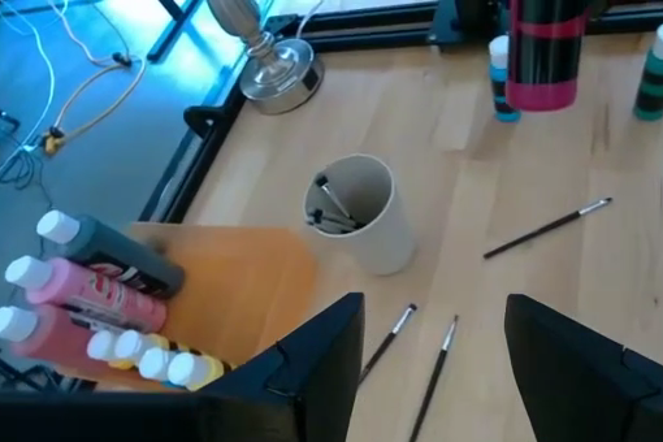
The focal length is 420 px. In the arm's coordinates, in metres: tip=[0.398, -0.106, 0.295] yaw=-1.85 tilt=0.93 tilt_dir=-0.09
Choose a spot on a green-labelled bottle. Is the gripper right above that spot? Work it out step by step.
Green-labelled bottle: at (659, 72)
Spot straight below the gripper: (495, 440)
Offset right in the image ≈ 0.201 m
Offset up in the image ≈ 0.308 m
Image right, in the arm's axes = (cos(yaw), sin(yaw)) = (cos(-1.85), sin(-1.85)) = (-0.276, -0.961)
Image up, in the arm's axes = (-sin(yaw), cos(yaw)) = (0.961, -0.276)
Move = offset right * image right + offset up * image up = 0.201 * (-0.276, -0.961) + 0.308 * (0.961, -0.276) = (0.241, -0.278) m
Target = tip + move = (0.398, -0.106) + (0.241, -0.278) = (0.639, -0.384) m
Length of the move = sqrt(0.241^2 + (-0.278)^2) = 0.368 m
Lined up (within 0.02 m)? 0.368 >= 0.02, so no
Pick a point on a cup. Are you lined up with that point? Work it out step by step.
Cup: at (359, 213)
Spot straight below the gripper: (495, 440)
Offset right in the image ≈ -0.107 m
Offset up in the image ≈ 0.206 m
Image right, in the arm's axes = (cos(yaw), sin(yaw)) = (cos(-1.85), sin(-1.85)) = (-0.276, -0.961)
Image up, in the arm's axes = (-sin(yaw), cos(yaw)) = (0.961, -0.276)
Move = offset right * image right + offset up * image up = -0.107 * (-0.276, -0.961) + 0.206 * (0.961, -0.276) = (0.227, 0.046) m
Target = tip + move = (0.398, -0.106) + (0.227, 0.046) = (0.625, -0.060) m
Length of the move = sqrt(0.227^2 + 0.046^2) = 0.232 m
Lined up (within 0.02 m)? 0.232 >= 0.02, so no
